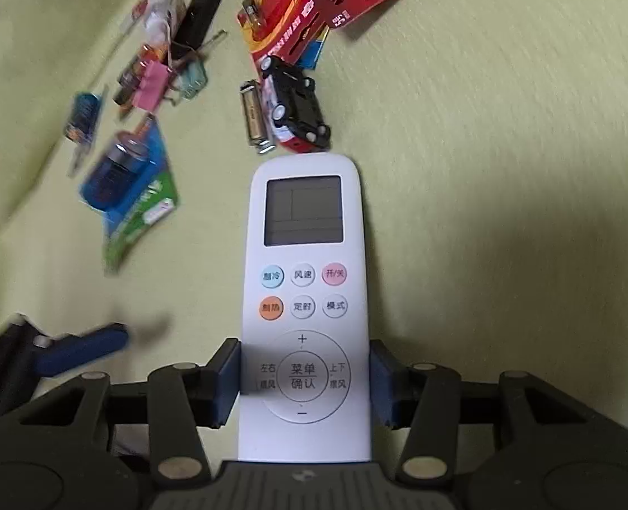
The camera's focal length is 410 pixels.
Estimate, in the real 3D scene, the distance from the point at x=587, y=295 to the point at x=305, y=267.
About 9.3cm

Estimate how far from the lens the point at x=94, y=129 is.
About 41.4cm

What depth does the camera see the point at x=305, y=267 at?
About 14.5cm

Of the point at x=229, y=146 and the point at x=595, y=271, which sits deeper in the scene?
The point at x=229, y=146

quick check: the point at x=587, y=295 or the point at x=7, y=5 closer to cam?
The point at x=587, y=295

